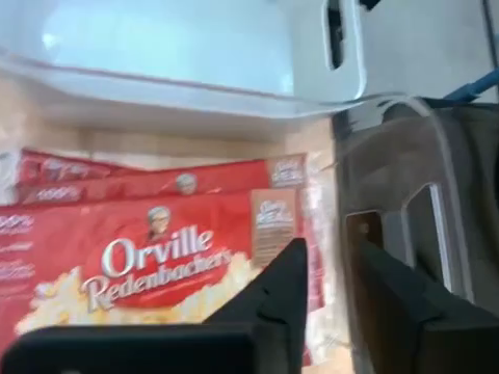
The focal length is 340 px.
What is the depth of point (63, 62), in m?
0.206
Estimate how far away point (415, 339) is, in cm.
6.0
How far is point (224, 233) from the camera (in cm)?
18.5
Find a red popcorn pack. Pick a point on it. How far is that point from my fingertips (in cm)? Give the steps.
Where the fingertips would meet: pixel (327, 249), depth ≈ 11.0 cm
Red popcorn pack: pixel (273, 172), depth ≈ 21.6 cm
Forward = object depth − fingertip depth = 21.6 − 11.0 = 10.6 cm
Right of the fingertips ≈ -2.4 cm
Down from the fingertips ≈ -3.0 cm
Distance = √(forward² + right² + down²) = √(10.6² + (-2.4)² + (-3.0)²) = 11.3 cm
